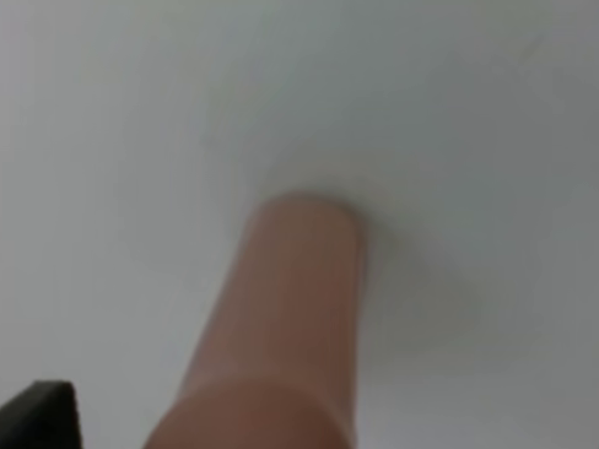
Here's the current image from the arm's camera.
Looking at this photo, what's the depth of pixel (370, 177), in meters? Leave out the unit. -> 0.188
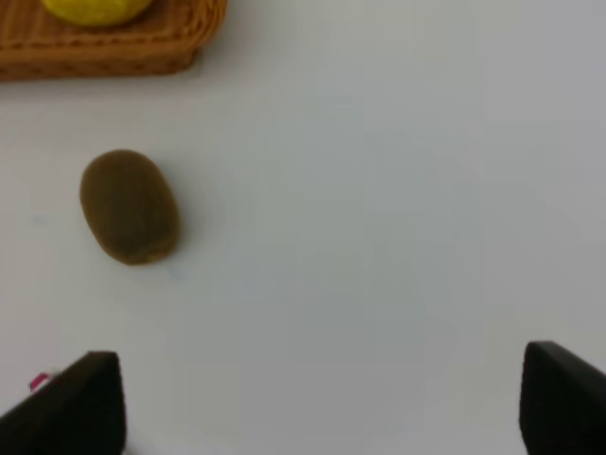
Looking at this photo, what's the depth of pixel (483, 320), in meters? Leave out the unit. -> 0.357
